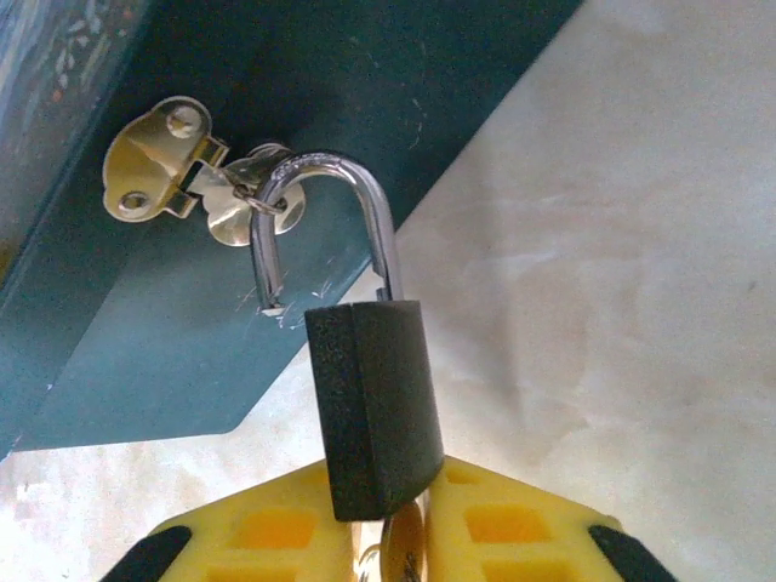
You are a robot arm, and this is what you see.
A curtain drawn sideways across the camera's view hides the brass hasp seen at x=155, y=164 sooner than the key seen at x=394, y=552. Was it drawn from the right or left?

Left

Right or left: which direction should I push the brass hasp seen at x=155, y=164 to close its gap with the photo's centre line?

Right

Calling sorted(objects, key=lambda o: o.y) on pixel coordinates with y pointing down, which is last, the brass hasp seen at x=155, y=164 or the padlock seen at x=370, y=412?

The padlock

